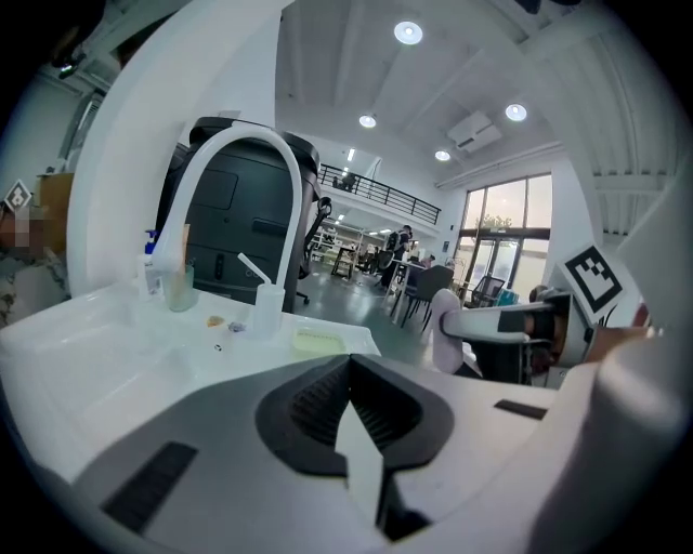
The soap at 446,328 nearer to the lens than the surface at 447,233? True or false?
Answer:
true
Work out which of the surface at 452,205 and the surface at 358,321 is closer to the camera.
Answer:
surface at 358,321
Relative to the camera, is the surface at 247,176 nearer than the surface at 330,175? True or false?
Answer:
true
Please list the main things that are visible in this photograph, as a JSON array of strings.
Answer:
["sink", "faucet", "pump bottle", "cup", "gripper", "black-and-white square markers", "chairs", "people", "railing", "windows", "ceiling lights"]
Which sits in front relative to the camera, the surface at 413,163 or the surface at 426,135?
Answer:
surface at 426,135
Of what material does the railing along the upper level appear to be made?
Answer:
Dark-coloured metal
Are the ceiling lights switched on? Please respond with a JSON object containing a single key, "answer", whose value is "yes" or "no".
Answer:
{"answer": "yes"}
